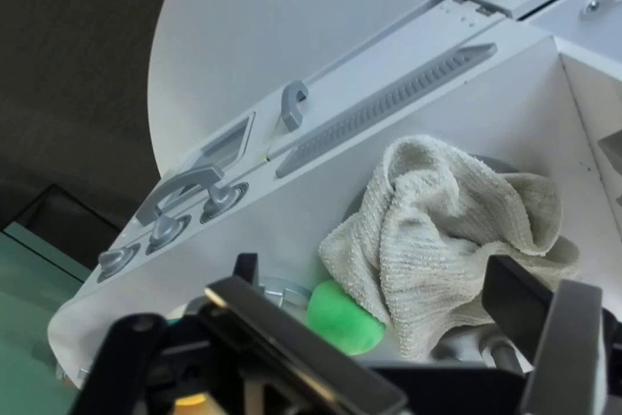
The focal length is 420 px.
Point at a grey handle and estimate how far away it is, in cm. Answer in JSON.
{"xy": [203, 176], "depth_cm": 44.6}
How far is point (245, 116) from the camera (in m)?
0.638
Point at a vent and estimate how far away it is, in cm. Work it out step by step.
Pixel: (451, 64)
Endpoints: (282, 162), (485, 44)
Apparent span = √((485 − 282)² + (162 − 44)²) = 235 px
Physical span ≈ 17.2 cm
Depth = focal length × physical span / apparent span = 420 × 17.2 / 235 = 30.7 cm
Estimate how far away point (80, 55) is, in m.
1.450
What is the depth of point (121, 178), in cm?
170.4
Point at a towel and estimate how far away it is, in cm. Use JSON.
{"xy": [448, 214], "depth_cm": 28.4}
